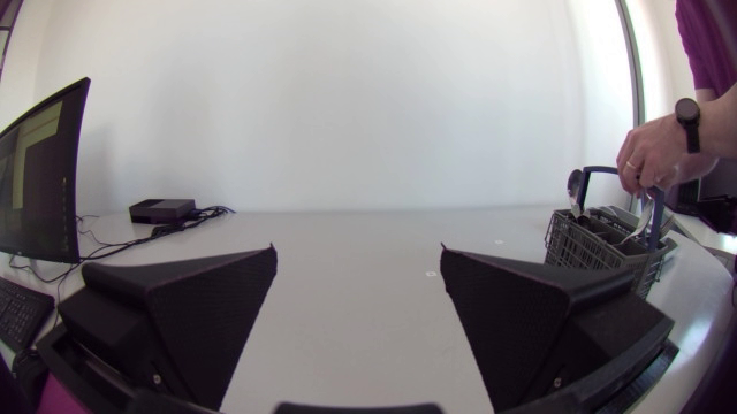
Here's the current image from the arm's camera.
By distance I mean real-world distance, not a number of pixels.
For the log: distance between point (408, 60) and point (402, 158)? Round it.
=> Approximately 0.31 m.
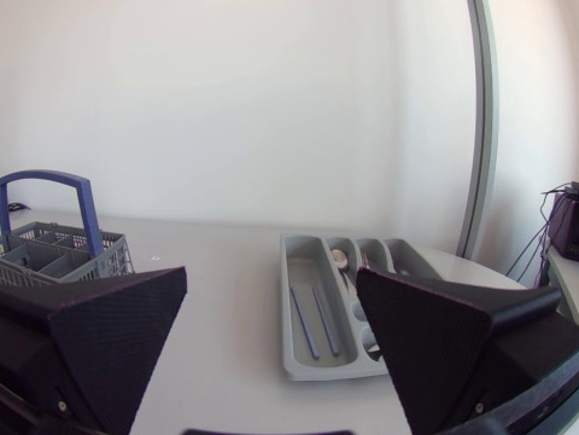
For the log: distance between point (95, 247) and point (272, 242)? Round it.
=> Approximately 0.46 m.
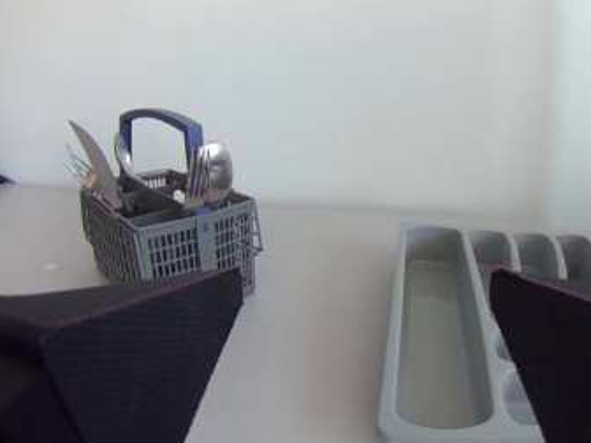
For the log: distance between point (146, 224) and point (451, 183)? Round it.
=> Approximately 0.61 m.
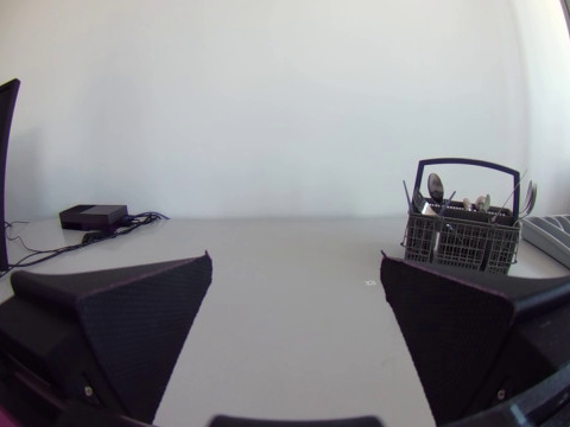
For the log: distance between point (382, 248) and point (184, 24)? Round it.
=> Approximately 0.86 m.
